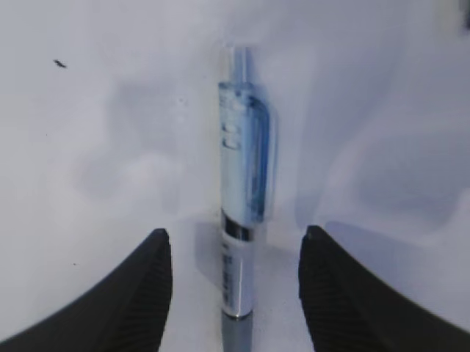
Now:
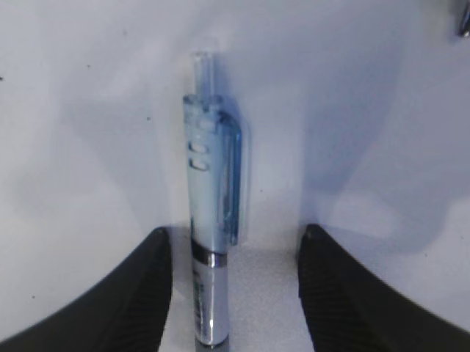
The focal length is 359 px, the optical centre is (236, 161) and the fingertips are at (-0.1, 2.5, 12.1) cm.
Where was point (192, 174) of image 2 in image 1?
[224, 153]
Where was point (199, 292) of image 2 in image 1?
[227, 265]
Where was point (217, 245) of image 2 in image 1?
[245, 220]
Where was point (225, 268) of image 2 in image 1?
[251, 243]
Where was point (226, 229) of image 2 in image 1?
[253, 207]
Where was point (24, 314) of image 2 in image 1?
[69, 281]
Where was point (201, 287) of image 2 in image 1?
[229, 259]
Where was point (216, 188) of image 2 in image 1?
[245, 167]
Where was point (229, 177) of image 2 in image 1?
[257, 158]
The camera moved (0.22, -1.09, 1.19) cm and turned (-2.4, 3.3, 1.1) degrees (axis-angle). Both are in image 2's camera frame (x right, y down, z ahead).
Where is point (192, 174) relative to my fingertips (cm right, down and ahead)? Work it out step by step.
In image 1: (224, 153)
Lens distortion: small
Corrected for the turn = (224, 153) rotated by (2.4, -3.3, -1.1) degrees = (203, 138)
Shift in y = 138 - 174 = -36 px
Pixels from centre = 138 - 161 = -23 px
Depth = (focal length × move down - pixels from centre × move ahead) / shift = (359 × (-1.09) - (-23) × 1.19) / (-36) = (-391.31 - (-27.37)) / (-36) = -363.94 / (-36) = 10.1 cm
Right of the camera = (x - centre x) × depth / focal length = (192 - 236) × 10.1 / 359 = -1.2 cm
Down from the camera = (y - centre y) × depth / focal length = (174 - 161) × 10.1 / 359 = 0.4 cm
Offset = (right, down, depth) - fingertips = (-1.2, 0.4, 10.1) - (-0.1, 2.5, 12.1) = (-1.1, -2.1, -2.0) cm
If I closed now, would that point be between the fingertips? no
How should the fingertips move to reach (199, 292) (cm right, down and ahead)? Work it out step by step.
In image 1: (227, 265)
Lens distortion: small
Corrected for the turn = (227, 265) rotated by (2.4, -3.3, -1.1) degrees = (208, 250)
Shift in y = 250 - 292 = -42 px
Pixels from centre = 250 - 161 = 89 px
Depth = (focal length × move down - pixels from centre × move ahead) / shift = (359 × (-1.09) - 89 × 1.19) / (-42) = (-391.31 - 105.91) / (-42) = -497.22 / (-42) = 11.8 cm
Right of the camera = (x - centre x) × depth / focal length = (199 - 236) × 11.8 / 359 = -1.2 cm
Down from the camera = (y - centre y) × depth / focal length = (292 - 161) × 11.8 / 359 = 4.3 cm
Offset = (right, down, depth) - fingertips = (-1.2, 4.3, 11.8) - (-0.1, 2.5, 12.1) = (-1.1, 1.8, -0.3) cm
If I closed now, would that point be between the fingertips? maybe
